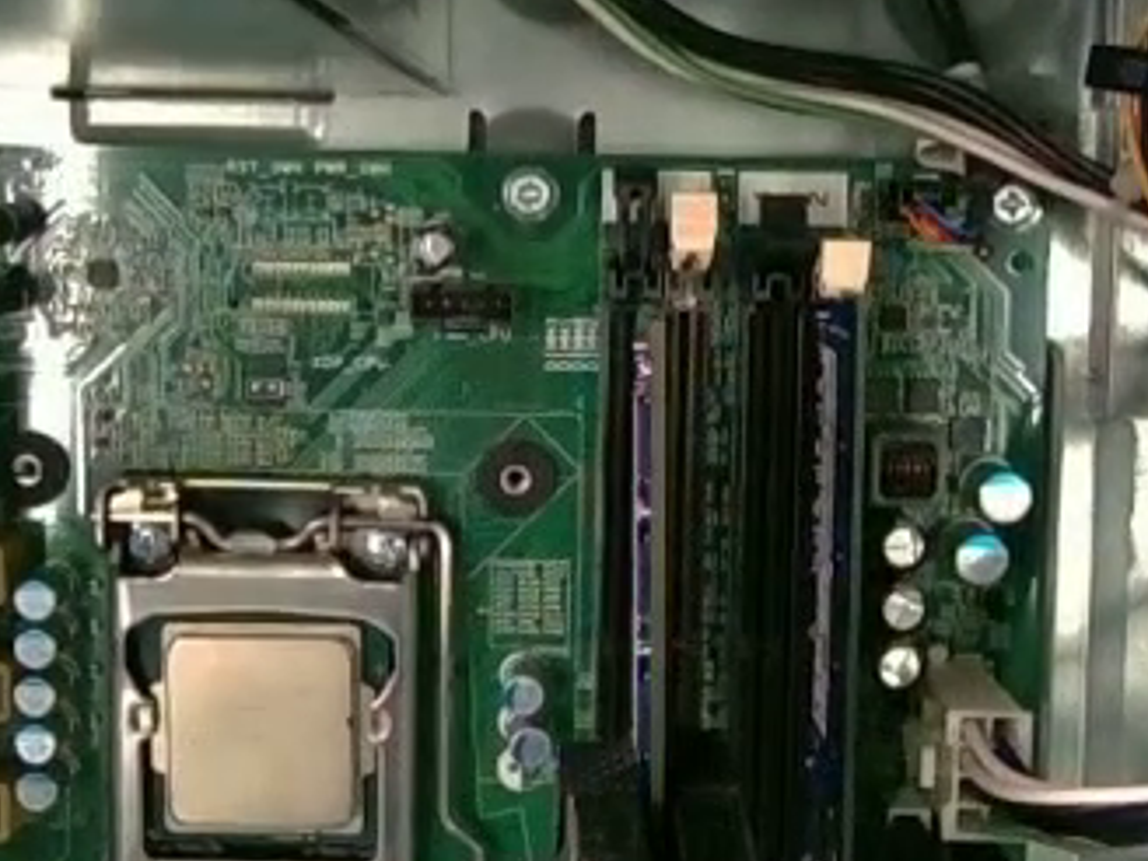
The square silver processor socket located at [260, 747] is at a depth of 0.208 m.
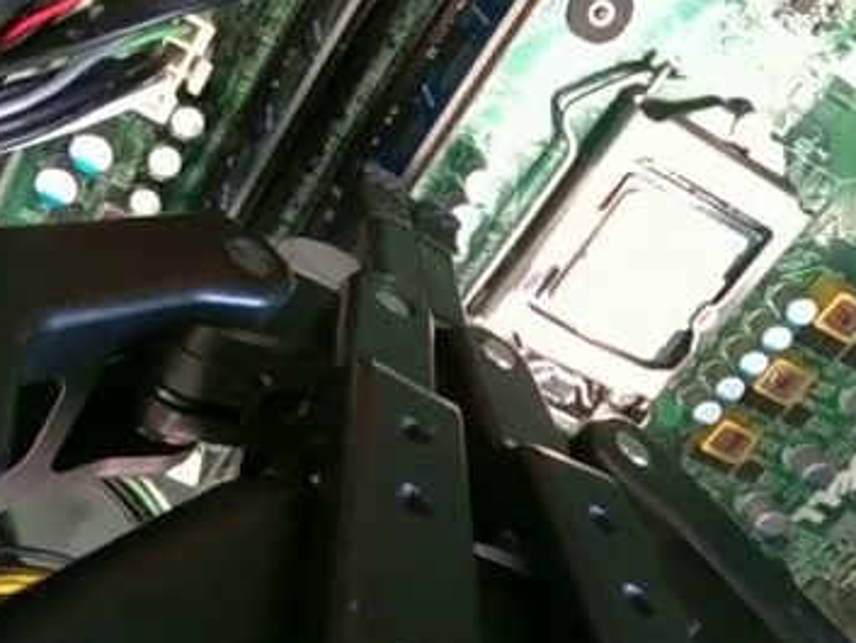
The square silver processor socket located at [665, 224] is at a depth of 0.188 m.
